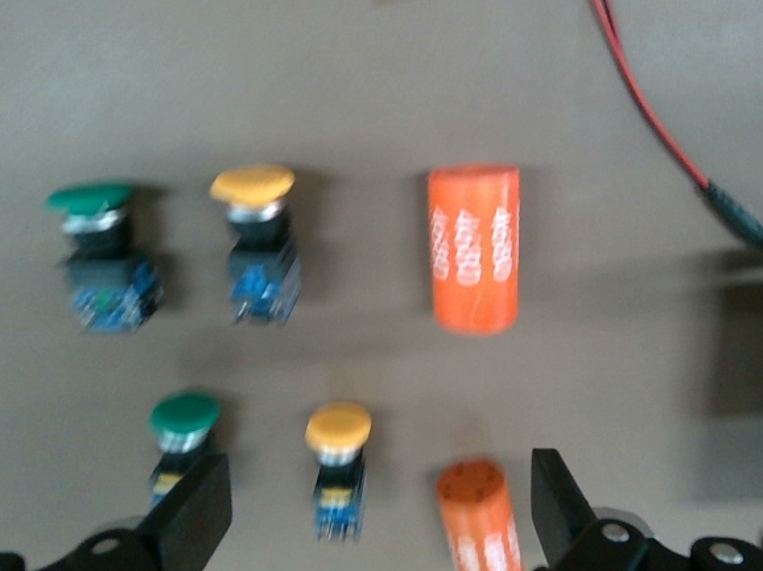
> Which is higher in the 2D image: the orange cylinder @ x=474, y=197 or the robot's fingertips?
the orange cylinder @ x=474, y=197
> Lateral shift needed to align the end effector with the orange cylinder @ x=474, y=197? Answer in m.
right by 0.038m
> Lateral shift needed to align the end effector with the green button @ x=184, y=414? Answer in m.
left by 0.132m
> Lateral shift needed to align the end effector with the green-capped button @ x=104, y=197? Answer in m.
left by 0.153m
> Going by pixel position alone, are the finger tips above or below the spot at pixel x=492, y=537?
above
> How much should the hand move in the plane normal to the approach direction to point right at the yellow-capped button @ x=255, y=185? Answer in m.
left by 0.070m / up by 0.096m
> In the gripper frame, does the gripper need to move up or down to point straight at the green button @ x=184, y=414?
down
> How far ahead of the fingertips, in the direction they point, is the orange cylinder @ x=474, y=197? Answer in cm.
8.4cm
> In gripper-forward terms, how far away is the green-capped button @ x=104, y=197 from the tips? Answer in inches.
4.3in
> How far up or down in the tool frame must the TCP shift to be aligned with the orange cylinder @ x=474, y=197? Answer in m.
up by 0.089m
